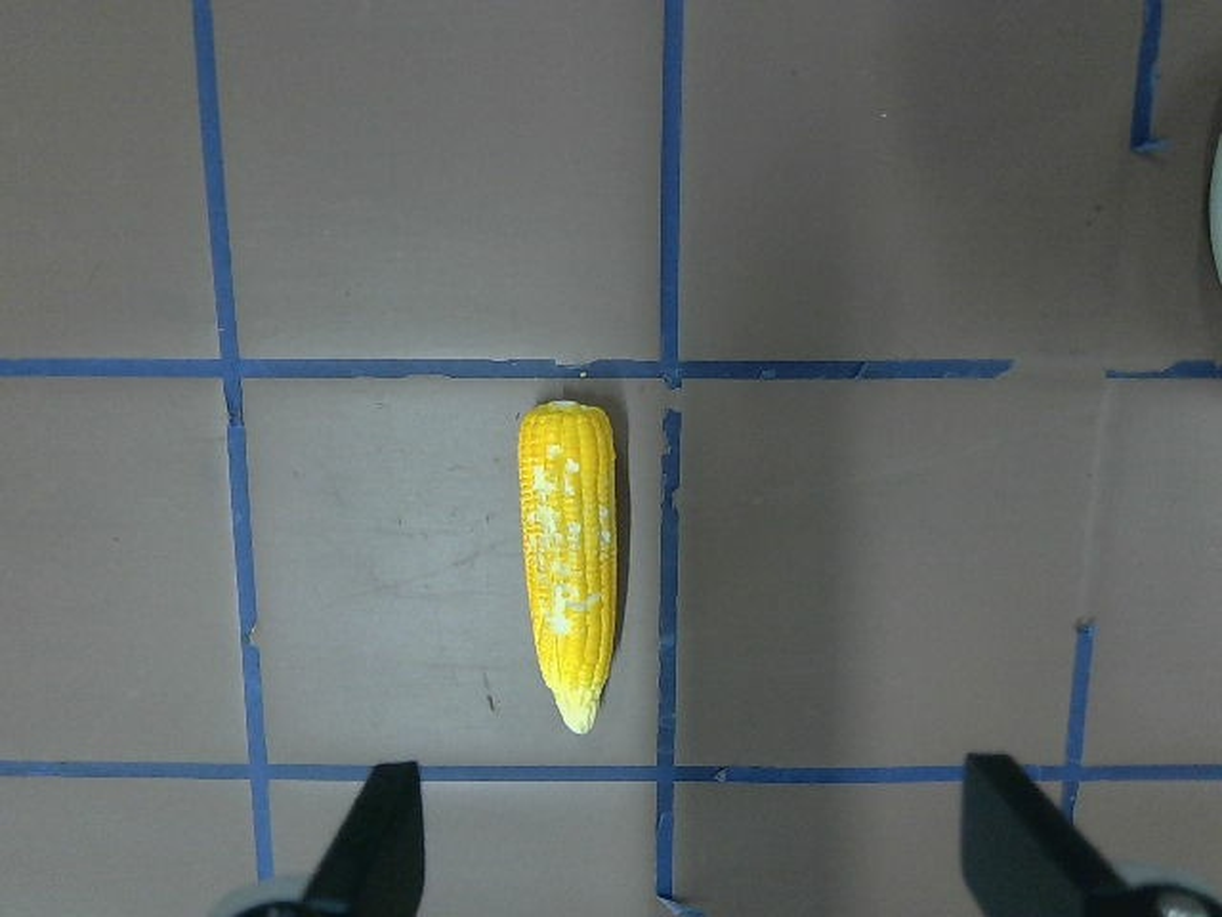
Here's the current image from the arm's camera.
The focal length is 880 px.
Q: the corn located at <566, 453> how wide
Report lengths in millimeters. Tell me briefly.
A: Somewhere near 47 mm.
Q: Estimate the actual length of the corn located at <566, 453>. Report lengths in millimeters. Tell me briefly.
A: Probably 184 mm.
